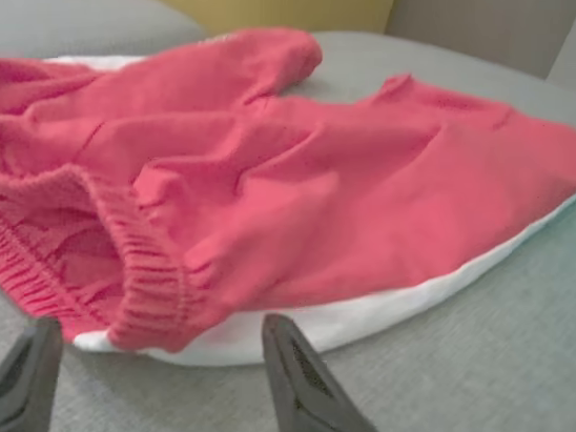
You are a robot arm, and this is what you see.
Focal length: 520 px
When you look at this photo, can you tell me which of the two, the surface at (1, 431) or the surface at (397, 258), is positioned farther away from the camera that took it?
surface at (397, 258)
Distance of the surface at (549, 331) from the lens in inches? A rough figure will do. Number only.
8
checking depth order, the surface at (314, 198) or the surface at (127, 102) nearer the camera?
surface at (314, 198)
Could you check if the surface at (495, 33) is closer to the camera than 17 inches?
No
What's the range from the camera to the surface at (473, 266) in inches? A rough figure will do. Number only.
9
